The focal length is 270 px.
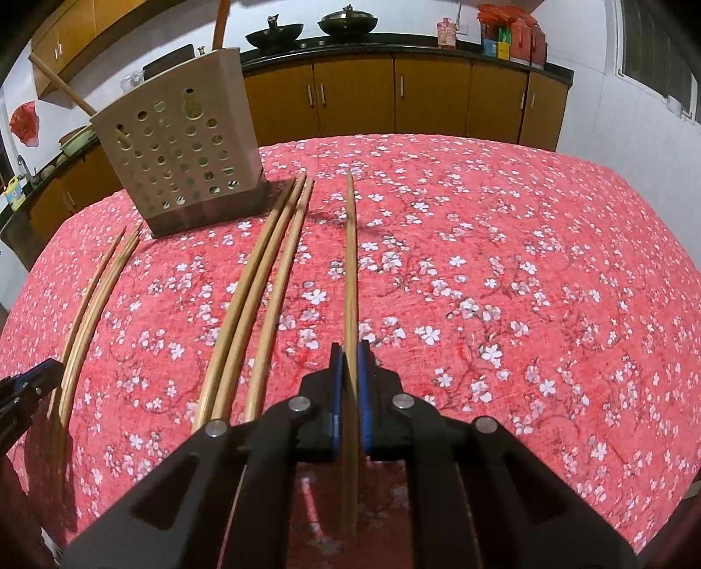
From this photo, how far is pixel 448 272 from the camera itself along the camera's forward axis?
0.16 m

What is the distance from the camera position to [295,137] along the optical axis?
3.879ft

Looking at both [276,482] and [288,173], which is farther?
[288,173]

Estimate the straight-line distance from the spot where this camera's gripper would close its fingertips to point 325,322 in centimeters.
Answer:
2.6

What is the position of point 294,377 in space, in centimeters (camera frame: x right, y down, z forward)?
(-2.7, 4.5, 12.4)

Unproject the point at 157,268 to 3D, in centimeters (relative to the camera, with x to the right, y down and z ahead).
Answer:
(-16.2, -1.5, 18.4)

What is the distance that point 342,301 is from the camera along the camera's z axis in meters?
0.15

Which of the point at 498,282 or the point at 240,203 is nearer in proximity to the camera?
the point at 498,282

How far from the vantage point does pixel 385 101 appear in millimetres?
1077

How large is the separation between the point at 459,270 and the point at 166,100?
0.24m

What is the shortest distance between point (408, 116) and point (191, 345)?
140.1cm

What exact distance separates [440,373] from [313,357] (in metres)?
0.06

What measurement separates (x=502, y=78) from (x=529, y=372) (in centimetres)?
159.0

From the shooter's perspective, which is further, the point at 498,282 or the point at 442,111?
the point at 442,111

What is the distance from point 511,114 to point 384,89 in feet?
2.50

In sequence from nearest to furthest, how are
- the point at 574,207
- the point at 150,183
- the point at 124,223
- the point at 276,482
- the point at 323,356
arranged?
1. the point at 276,482
2. the point at 323,356
3. the point at 150,183
4. the point at 574,207
5. the point at 124,223

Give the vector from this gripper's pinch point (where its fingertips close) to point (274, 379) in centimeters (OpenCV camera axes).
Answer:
(-3.8, 1.0, -0.6)

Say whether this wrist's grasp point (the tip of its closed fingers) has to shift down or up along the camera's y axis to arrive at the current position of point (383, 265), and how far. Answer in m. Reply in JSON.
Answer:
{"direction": "up", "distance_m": 0.049}

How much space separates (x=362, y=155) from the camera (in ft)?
0.91

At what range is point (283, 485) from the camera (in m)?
0.05

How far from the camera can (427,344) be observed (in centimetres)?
13.0

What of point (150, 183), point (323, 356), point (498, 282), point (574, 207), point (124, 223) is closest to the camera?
point (323, 356)

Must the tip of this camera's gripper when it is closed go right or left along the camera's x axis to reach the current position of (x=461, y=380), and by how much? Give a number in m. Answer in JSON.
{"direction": "right", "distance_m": 0.053}

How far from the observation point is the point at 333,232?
19.2 centimetres

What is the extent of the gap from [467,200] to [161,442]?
281mm

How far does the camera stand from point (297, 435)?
0.07 m

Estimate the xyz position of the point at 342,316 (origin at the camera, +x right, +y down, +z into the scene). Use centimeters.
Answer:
(-0.4, 1.7, 14.5)
